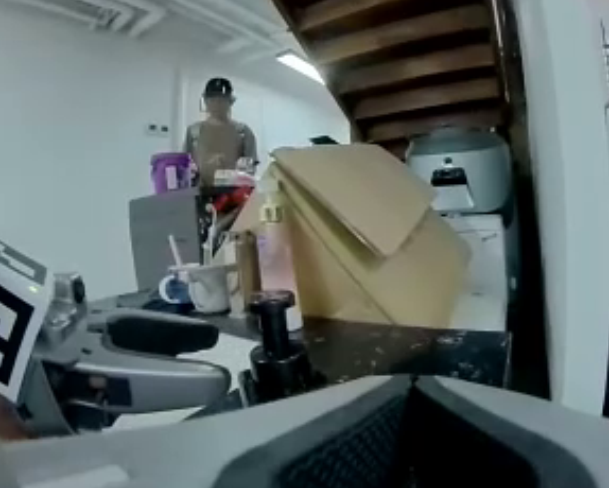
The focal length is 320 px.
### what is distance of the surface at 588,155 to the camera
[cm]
42.1 centimeters

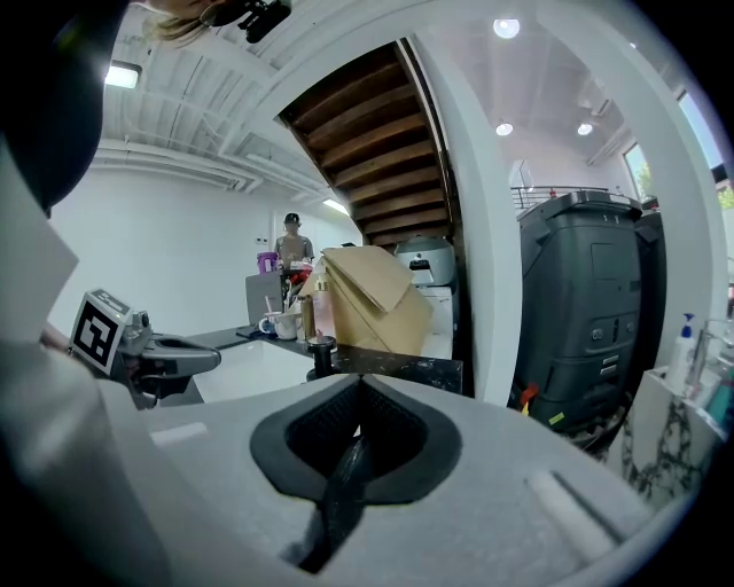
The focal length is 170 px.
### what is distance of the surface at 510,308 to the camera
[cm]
46.1 centimeters

